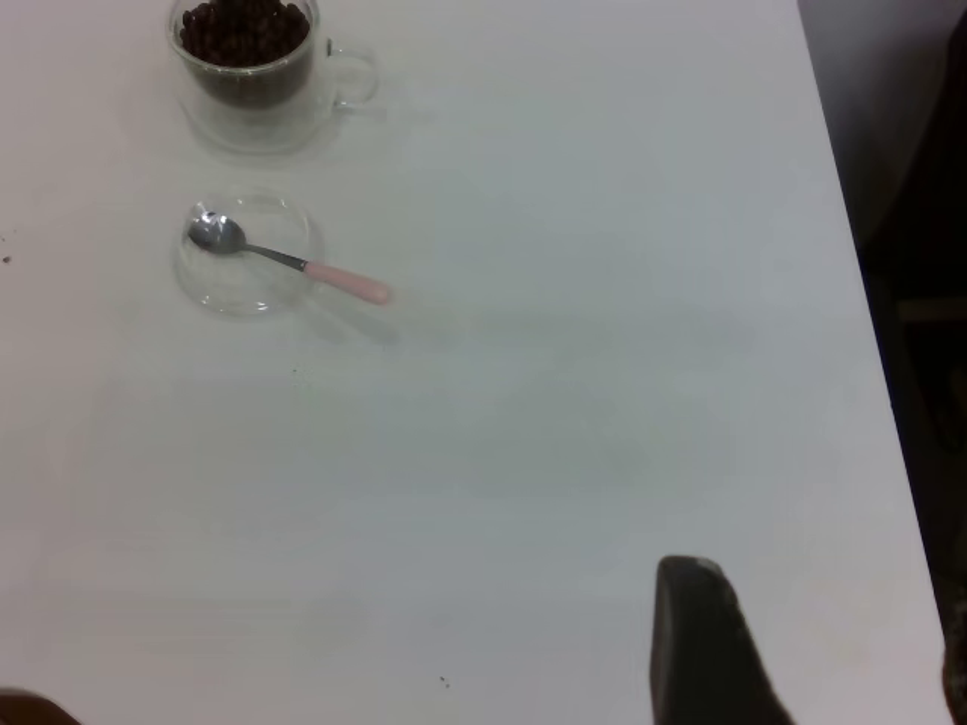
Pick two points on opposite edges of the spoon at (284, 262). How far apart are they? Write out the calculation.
Actual span ≈ 12.8 cm
Edges: (191, 223), (382, 304)
Span in pixels = sqrt((382 - 191)^2 + (304 - 223)^2) = 207 px
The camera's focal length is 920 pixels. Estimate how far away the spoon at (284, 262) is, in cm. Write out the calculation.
Depth = focal length * actual span / span in pixels = 920 * 12.8 / 207 = 56.9 cm
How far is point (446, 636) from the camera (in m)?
0.45
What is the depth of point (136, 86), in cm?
60.8
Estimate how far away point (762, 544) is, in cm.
48.3
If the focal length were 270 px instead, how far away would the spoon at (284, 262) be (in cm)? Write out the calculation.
Depth = focal length * actual span / span in pixels = 270 * 12.8 / 207 = 16.7 cm
